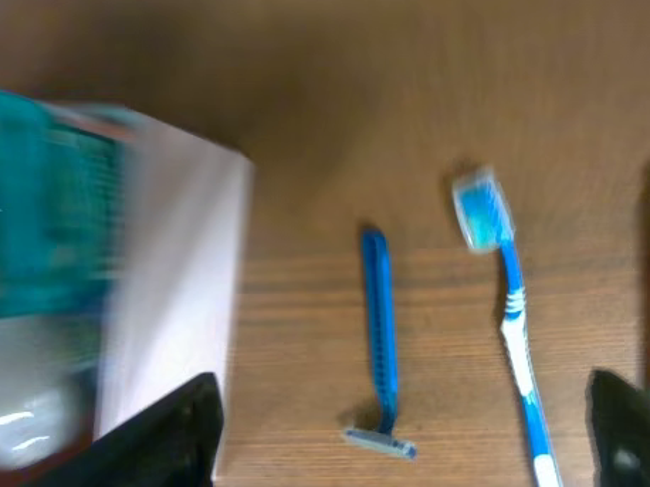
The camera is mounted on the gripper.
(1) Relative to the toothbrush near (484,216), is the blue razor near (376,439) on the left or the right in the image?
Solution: Left.
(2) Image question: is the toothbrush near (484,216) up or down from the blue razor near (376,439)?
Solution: Up.
